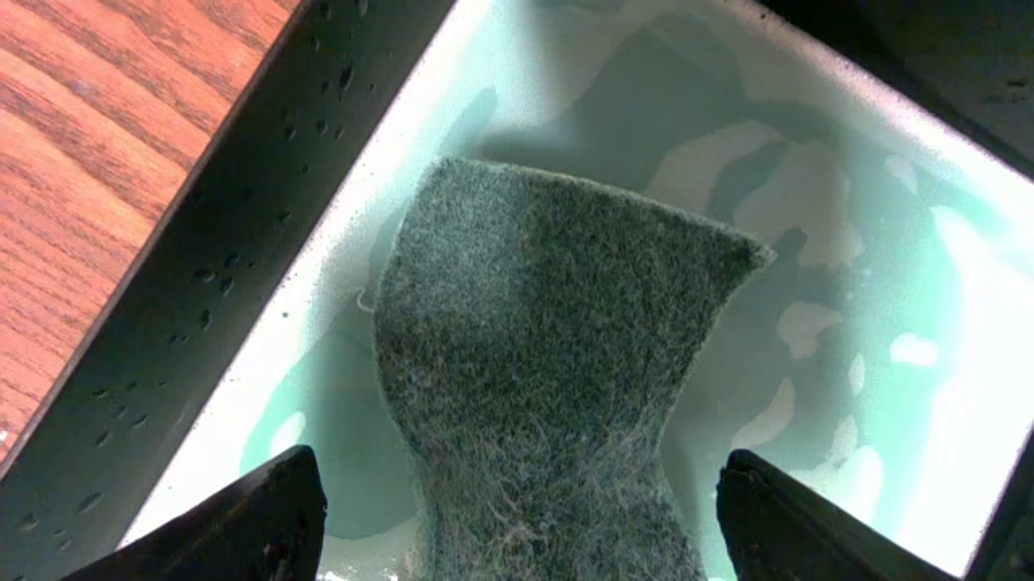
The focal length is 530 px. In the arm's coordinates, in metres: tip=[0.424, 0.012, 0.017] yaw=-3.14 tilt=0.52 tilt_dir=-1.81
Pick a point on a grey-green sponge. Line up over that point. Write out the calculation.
Grey-green sponge: at (542, 372)
Where the gripper would land: (516, 477)
Offset right in the picture ≈ 0.003 m
Offset up in the picture ≈ 0.020 m
Picture right, in the arm's axes = (cos(yaw), sin(yaw)) = (cos(-3.14), sin(-3.14)) = (-1.000, -0.002)
Picture up, in the arm's axes = (-sin(yaw), cos(yaw)) = (0.002, -1.000)
Move = offset right · picture right + offset up · picture up = 0.003 · (-1.000, -0.002) + 0.020 · (0.002, -1.000) = (-0.003, -0.020) m
Target = tip + move = (0.424, 0.012) + (-0.003, -0.020) = (0.421, -0.008) m
Length of the move = √((-0.003)² + (-0.020)²) = 0.02022 m
Already lined up (within 0.02 m)? 0.02022 ≥ 0.02, so no
